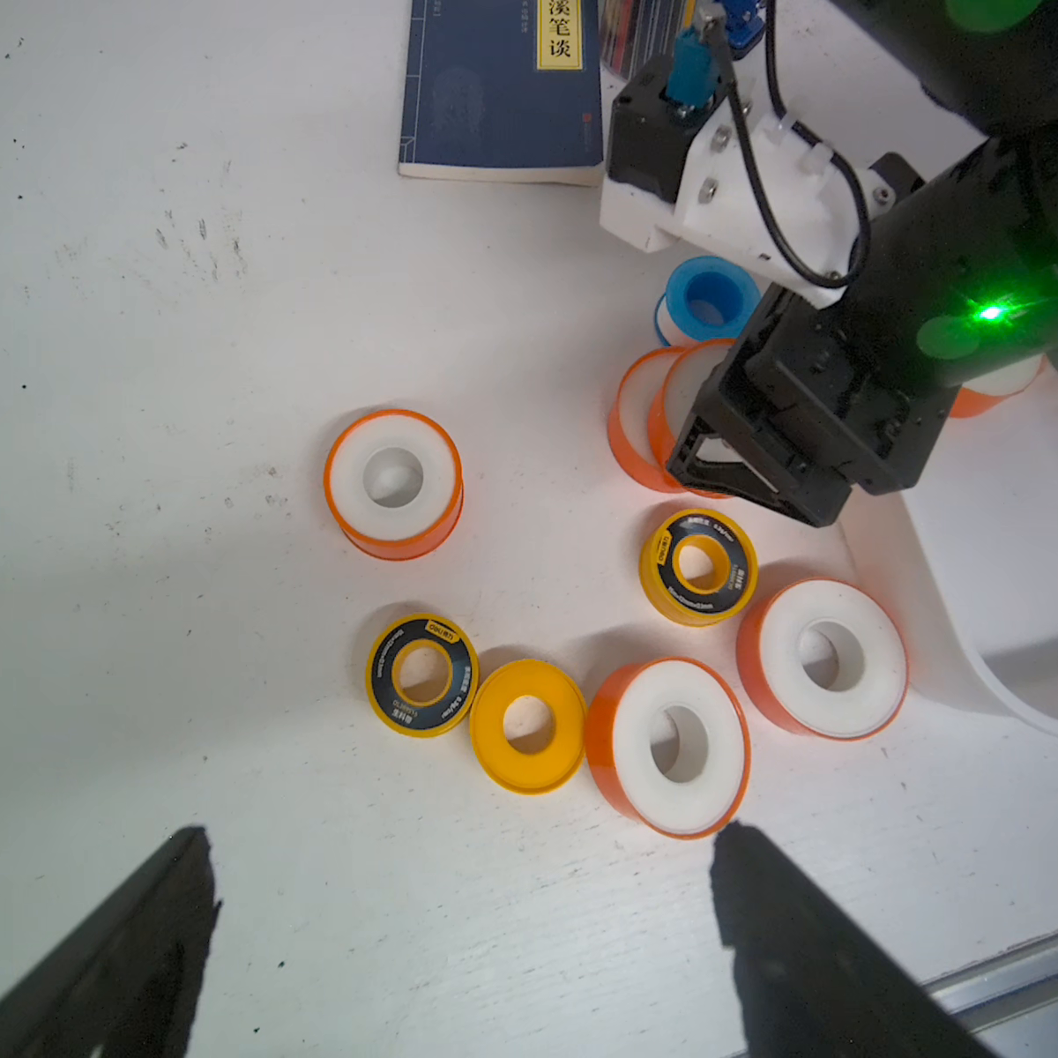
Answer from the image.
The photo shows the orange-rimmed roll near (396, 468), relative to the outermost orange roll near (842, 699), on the left.
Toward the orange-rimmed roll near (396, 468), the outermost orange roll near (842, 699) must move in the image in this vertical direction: up.
